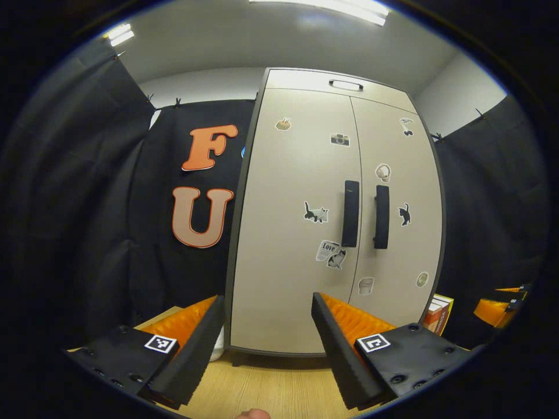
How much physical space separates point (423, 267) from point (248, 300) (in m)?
0.440

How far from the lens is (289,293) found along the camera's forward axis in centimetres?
35.4

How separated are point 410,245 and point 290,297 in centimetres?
30.7

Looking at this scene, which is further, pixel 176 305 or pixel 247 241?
pixel 176 305

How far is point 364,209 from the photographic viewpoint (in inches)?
14.36

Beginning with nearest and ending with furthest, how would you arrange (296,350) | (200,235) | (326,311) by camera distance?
(326,311), (296,350), (200,235)

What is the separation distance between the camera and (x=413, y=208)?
364mm

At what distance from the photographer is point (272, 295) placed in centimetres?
35.5

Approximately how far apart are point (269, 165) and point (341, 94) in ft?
1.191

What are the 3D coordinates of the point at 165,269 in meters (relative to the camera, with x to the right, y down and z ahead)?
(-0.602, 0.362, 0.804)

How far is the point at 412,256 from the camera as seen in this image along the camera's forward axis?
34.7 cm

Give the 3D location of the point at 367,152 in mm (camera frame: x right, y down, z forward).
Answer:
(212, -155, 391)

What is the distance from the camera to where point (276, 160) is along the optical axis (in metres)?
0.400

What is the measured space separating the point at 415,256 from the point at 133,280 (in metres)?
1.131

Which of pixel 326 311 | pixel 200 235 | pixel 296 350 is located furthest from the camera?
pixel 200 235

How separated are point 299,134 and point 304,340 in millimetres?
564

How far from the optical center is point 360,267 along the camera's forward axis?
13.82 inches

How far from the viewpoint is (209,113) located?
938mm

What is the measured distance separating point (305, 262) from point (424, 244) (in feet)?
1.013

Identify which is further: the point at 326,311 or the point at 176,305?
the point at 176,305

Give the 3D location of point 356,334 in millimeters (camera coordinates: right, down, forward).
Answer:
(45, 80, 76)

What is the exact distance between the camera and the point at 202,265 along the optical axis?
803 mm
